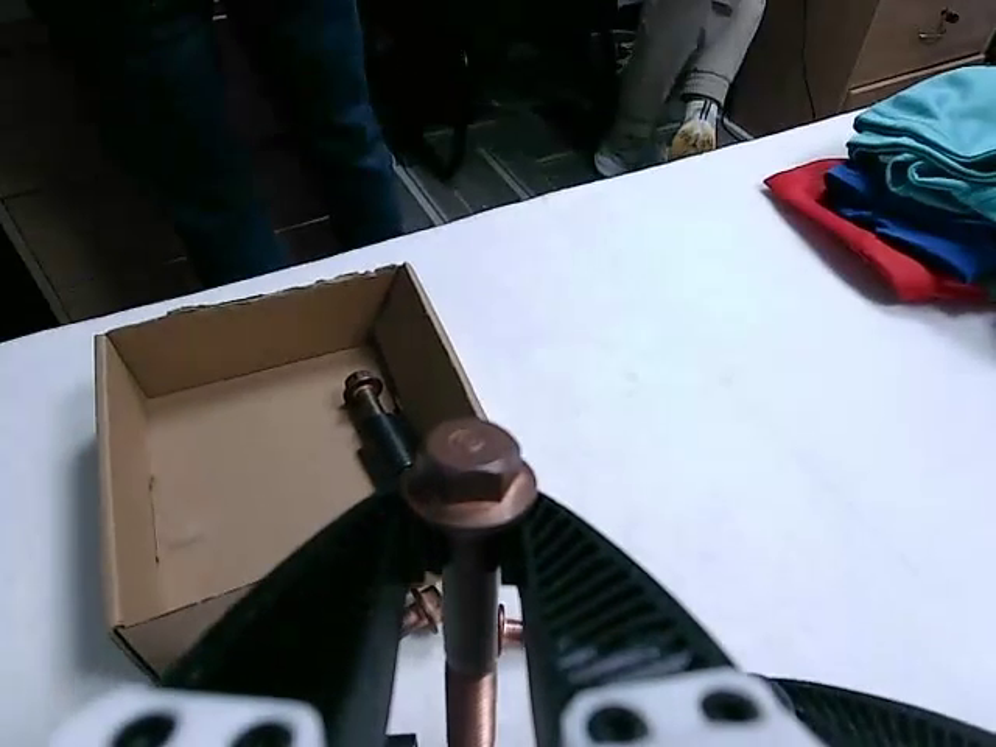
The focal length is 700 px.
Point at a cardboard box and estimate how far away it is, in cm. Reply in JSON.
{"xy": [226, 436], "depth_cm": 35.1}
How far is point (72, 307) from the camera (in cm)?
103.8
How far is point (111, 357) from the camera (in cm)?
32.5
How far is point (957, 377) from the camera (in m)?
0.391
